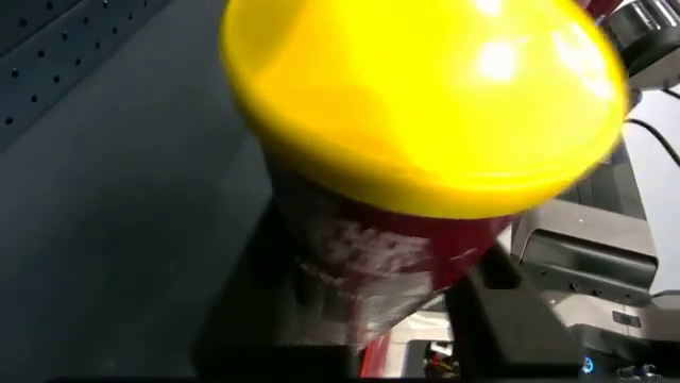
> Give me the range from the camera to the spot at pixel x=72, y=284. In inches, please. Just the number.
8.7
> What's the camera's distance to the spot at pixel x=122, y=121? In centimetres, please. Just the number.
28.9
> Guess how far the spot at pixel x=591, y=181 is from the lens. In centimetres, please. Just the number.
44.3
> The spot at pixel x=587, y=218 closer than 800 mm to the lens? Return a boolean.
true
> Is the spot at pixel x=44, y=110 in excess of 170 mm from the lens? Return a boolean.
true
